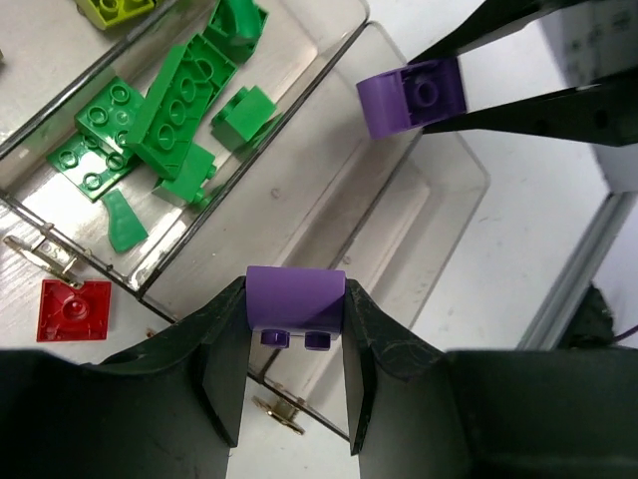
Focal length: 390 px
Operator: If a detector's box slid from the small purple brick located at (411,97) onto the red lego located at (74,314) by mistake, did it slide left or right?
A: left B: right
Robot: A
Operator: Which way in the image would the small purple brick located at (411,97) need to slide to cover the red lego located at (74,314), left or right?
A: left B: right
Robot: A
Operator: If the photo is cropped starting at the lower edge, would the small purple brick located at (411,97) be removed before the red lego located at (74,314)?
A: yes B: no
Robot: B
